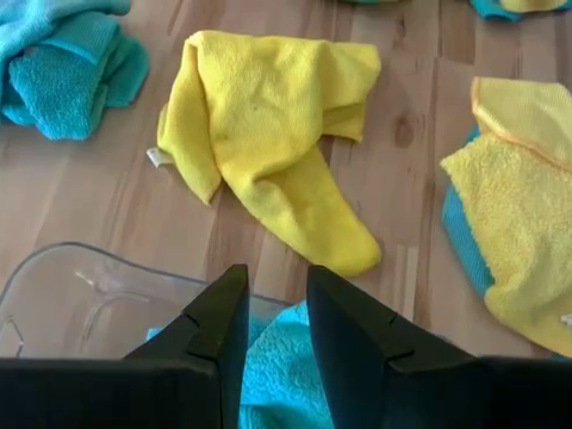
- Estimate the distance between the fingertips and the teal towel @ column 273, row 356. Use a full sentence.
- The straight-line distance between the gripper tips and the teal towel @ column 273, row 356 is 14.2 cm.
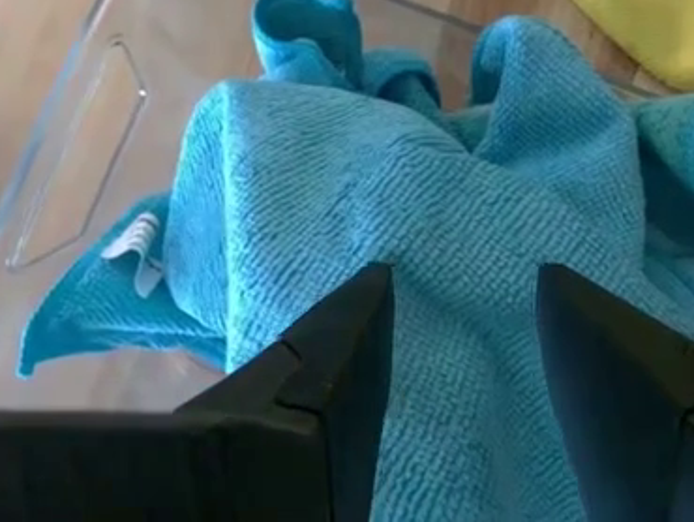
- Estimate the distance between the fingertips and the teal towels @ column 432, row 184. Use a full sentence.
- The straight-line distance between the gripper tips and the teal towels @ column 432, row 184 is 3.7 cm.
